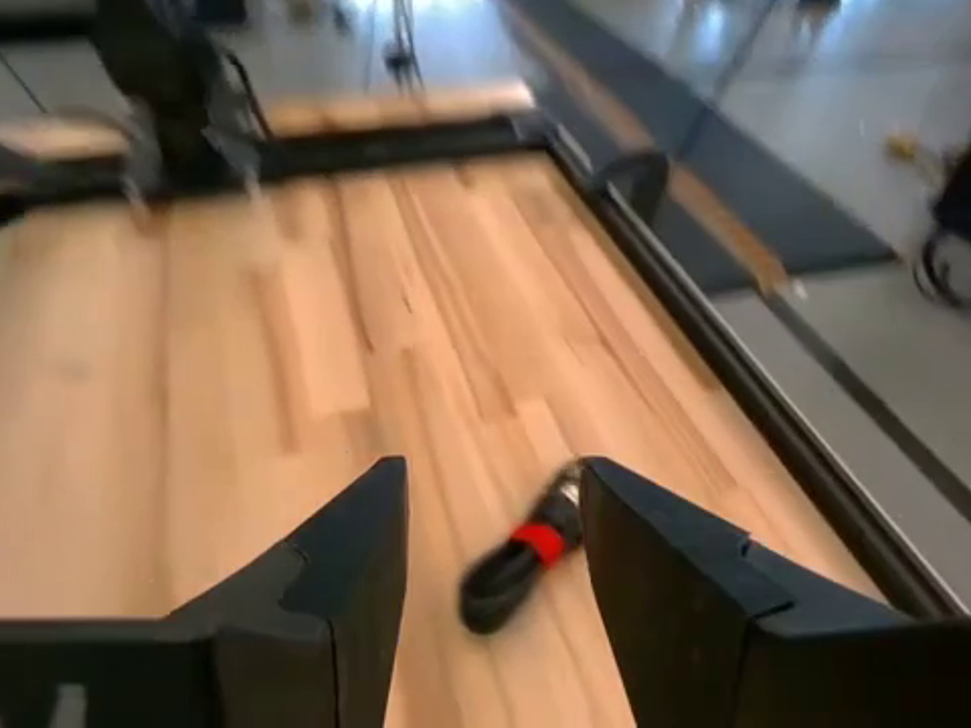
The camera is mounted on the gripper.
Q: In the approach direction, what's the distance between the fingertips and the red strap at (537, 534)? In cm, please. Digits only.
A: 21.1
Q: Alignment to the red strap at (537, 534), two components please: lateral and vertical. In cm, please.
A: 4.3 right and 15.7 down
